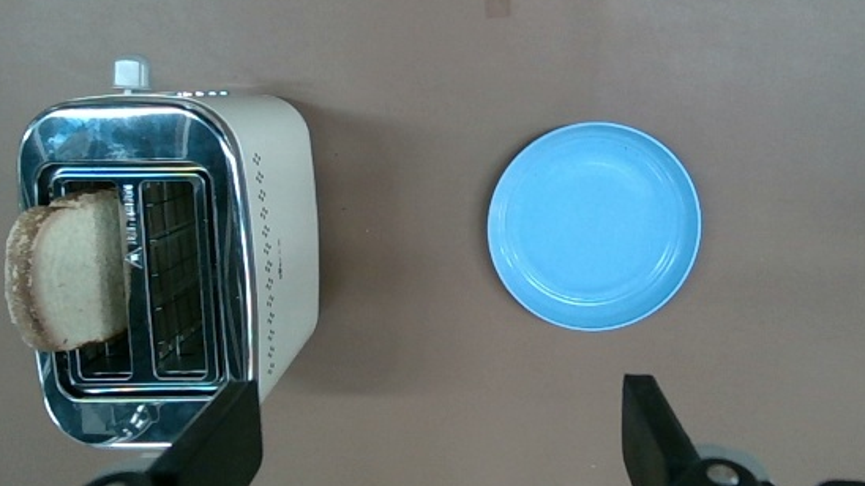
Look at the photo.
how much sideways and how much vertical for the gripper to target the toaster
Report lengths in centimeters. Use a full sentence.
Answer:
The alignment correction needed for the toaster in the gripper frame is 17.2 centimetres to the left and 3.6 centimetres up.
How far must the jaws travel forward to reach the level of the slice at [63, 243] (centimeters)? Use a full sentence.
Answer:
Along the tool axis, the slice at [63, 243] sits beyond the tool tip by 21.8 centimetres.
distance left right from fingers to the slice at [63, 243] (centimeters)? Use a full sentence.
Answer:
The horizontal offset in the image from the tool tip to the slice at [63, 243] is 25.6 centimetres to the left.
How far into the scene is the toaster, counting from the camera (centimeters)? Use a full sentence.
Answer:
As far as I can tell, the toaster is 40.0 centimetres from the camera.
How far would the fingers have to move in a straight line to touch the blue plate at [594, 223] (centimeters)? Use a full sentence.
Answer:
The blue plate is located 43.4 centimetres from the end effector's fingertips.
